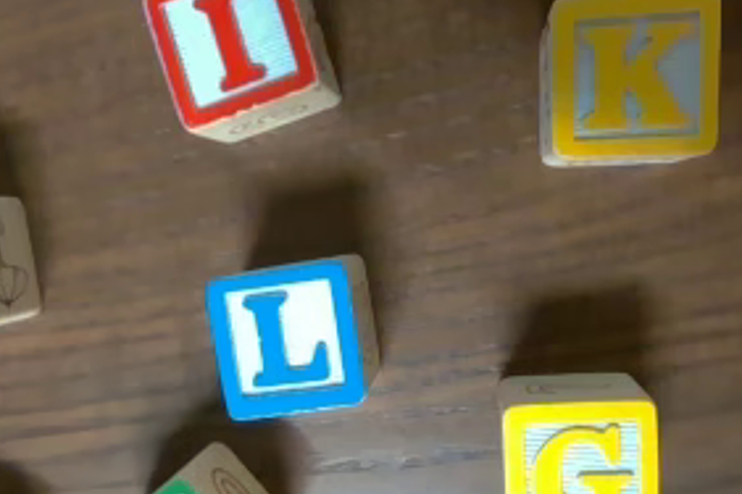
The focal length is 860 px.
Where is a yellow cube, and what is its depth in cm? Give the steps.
Position in the image: (580, 419)
Edges: (503, 464), (655, 458)
Size in the image = sqrt((655 - 503)^2 + (464 - 458)^2) = 152 px
Actual size: about 3.0 cm
Distance = focal length * actual size / size in the image = 860 * 3.0 / 152 = 17.0 cm
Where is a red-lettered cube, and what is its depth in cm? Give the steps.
Position in the image: (232, 24)
Edges: (164, 71), (313, 21)
Size in the image = sqrt((313 - 164)^2 + (71 - 21)^2) = 157 px
Actual size: about 3.2 cm
Distance = focal length * actual size / size in the image = 860 * 3.2 / 157 = 17.5 cm
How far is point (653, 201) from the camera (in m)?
0.190
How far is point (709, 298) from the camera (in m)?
0.191
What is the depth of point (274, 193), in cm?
20.4
